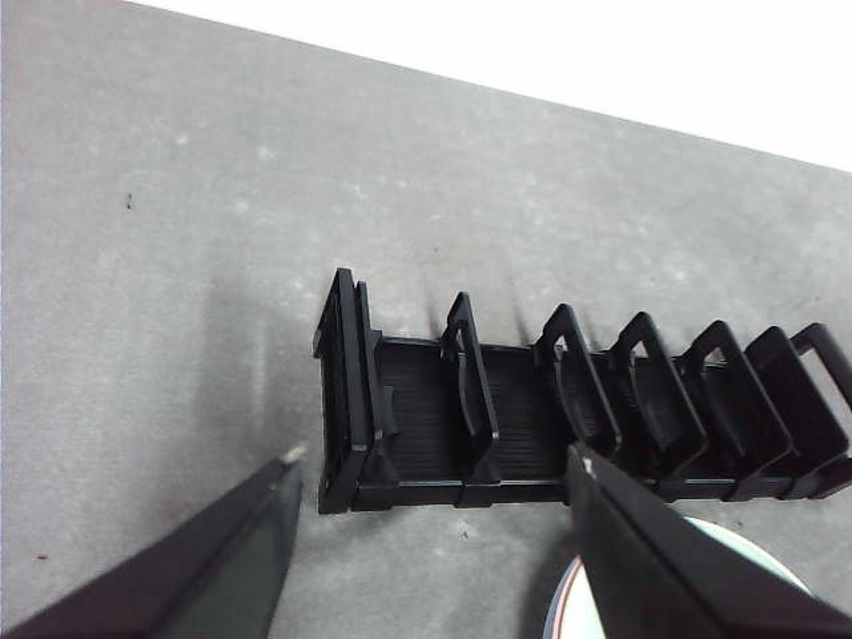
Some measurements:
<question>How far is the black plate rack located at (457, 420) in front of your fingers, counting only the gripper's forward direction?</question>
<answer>about 9.7 inches</answer>
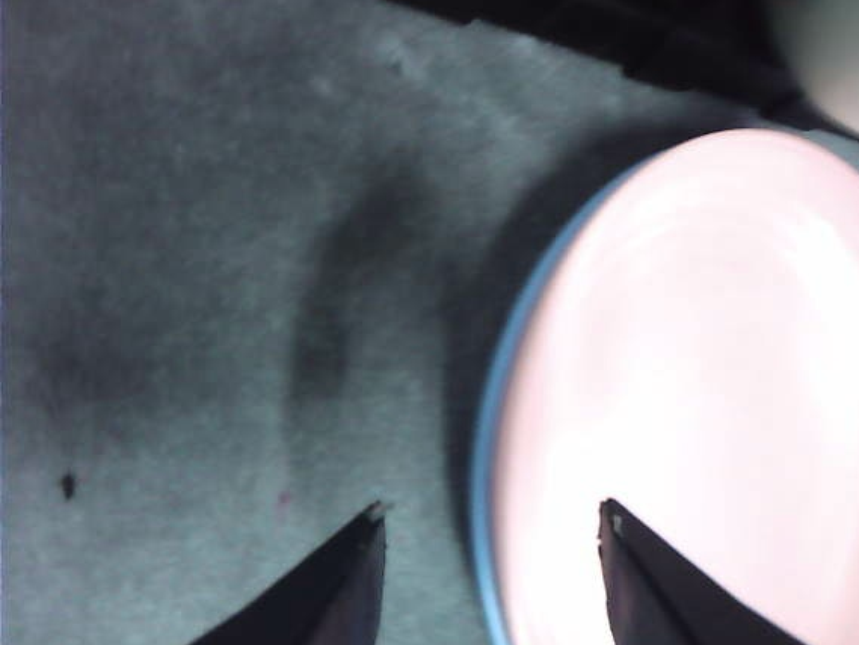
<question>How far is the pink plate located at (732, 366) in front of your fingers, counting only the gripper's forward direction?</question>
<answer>about 4.4 inches</answer>
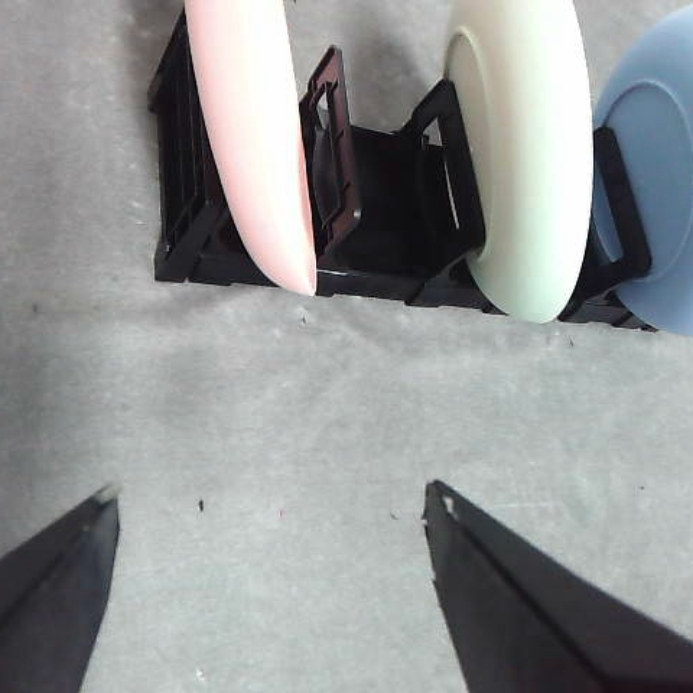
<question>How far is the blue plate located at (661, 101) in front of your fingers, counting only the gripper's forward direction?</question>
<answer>about 11.9 inches</answer>
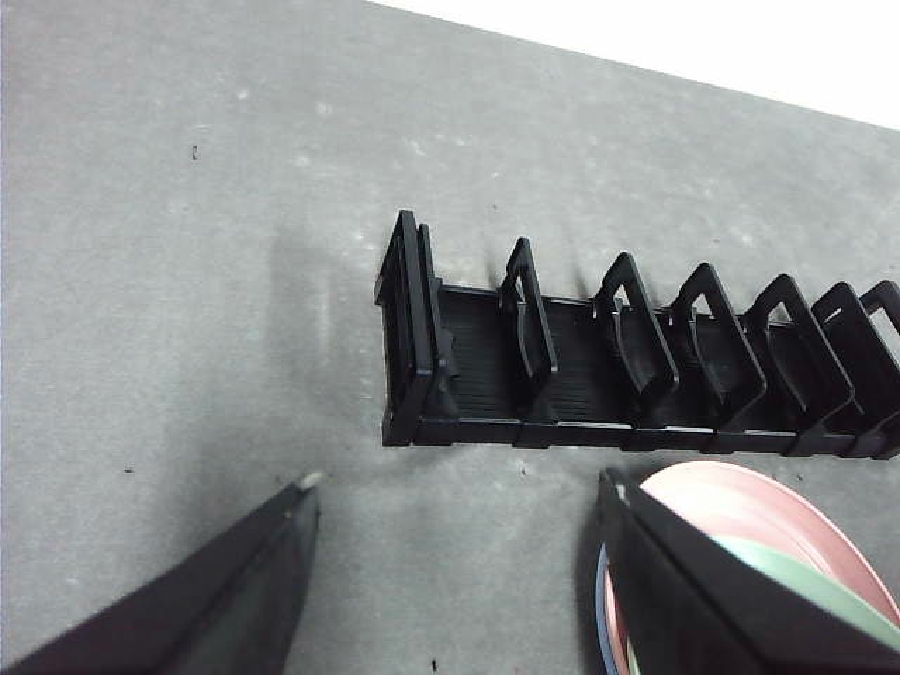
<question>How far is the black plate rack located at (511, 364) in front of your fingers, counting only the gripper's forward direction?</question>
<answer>about 11.6 inches</answer>
